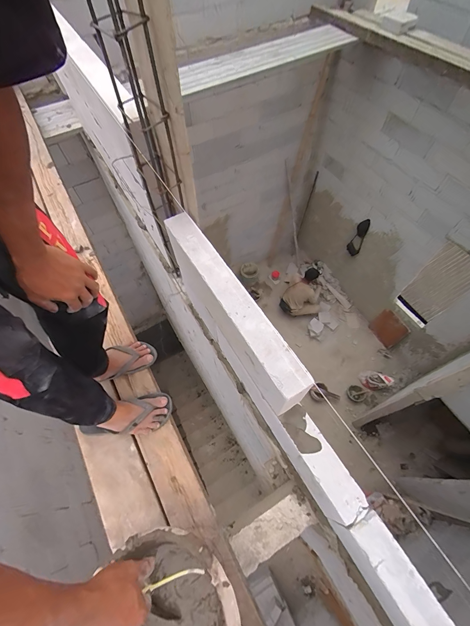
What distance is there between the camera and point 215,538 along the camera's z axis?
0.746 m

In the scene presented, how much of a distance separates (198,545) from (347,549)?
43.0 cm

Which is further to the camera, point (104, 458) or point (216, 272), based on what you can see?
point (104, 458)

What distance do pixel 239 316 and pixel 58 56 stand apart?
501mm

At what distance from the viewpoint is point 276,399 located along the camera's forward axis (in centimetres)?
67.5

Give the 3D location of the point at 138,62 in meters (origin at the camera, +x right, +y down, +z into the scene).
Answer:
(-0.218, -0.562, 0.634)

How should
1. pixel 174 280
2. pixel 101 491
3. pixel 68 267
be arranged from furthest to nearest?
pixel 174 280 → pixel 101 491 → pixel 68 267

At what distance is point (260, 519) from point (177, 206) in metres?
1.001

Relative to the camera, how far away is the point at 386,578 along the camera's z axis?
587 mm

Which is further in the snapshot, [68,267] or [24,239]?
[68,267]

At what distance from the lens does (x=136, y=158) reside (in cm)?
79.6

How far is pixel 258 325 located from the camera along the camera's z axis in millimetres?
649

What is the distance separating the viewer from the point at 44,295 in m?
0.511

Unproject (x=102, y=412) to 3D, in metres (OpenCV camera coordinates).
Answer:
(-0.365, 0.275, 0.777)

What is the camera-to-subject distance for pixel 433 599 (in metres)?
0.577

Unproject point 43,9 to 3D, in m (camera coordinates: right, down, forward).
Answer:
(-0.163, -0.258, 0.240)

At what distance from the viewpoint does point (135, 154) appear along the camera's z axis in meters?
0.787

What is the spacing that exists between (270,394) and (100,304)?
46.5cm

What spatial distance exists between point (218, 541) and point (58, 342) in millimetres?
668

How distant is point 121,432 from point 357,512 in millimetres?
667

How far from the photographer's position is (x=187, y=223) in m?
0.806

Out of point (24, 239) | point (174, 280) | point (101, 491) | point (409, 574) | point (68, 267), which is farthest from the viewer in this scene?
point (174, 280)

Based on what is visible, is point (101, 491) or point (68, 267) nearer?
point (68, 267)
